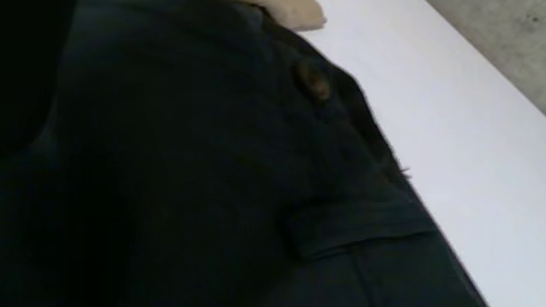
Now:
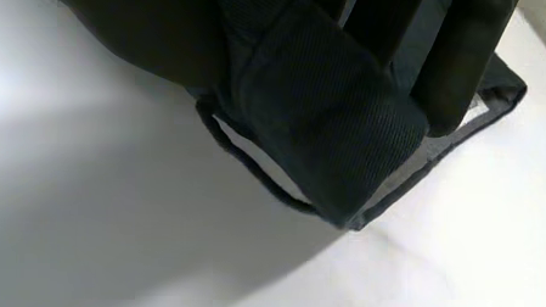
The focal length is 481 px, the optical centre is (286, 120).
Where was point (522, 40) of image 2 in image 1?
[443, 39]
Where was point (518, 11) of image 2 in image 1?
[437, 13]
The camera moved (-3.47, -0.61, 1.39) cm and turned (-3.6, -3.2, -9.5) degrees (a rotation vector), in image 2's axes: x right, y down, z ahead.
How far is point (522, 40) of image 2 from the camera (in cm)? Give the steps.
Match in image 1: (443, 39)
Lens distortion: small
Corrected for the turn = (443, 39) rotated by (3.6, 3.2, 9.5) degrees = (489, 36)
Parallax in x = 489 − 522 = -33 px
Pixels from centre = 489 − 286 = 203 px
Depth = (focal length × move right − pixels from centre × move ahead) ÷ parallax = (481 × (-3.47) − 203 × 1.39) ÷ (-33) = (-1669.07 − 282.17) ÷ (-33) = -1951.24 ÷ (-33) = 59.1 cm
